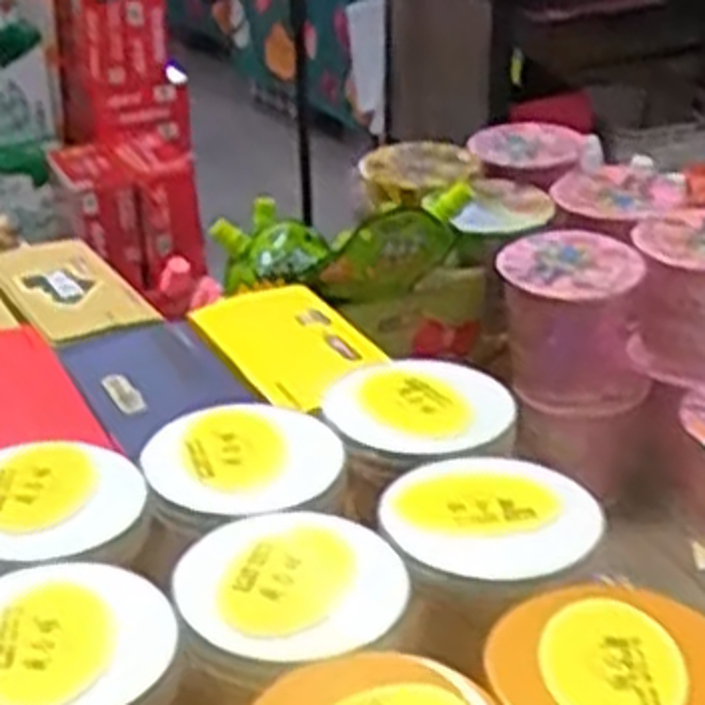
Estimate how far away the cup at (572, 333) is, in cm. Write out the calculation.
Endpoints: (568, 229), (568, 411)
Actual span ≈ 12.9 cm
Apparent span = 411 - 229 = 182 px
Focal length ≈ 1270 px
Depth = focal length * actual span / apparent span = 1270 * 12.9 / 182 = 90.0 cm
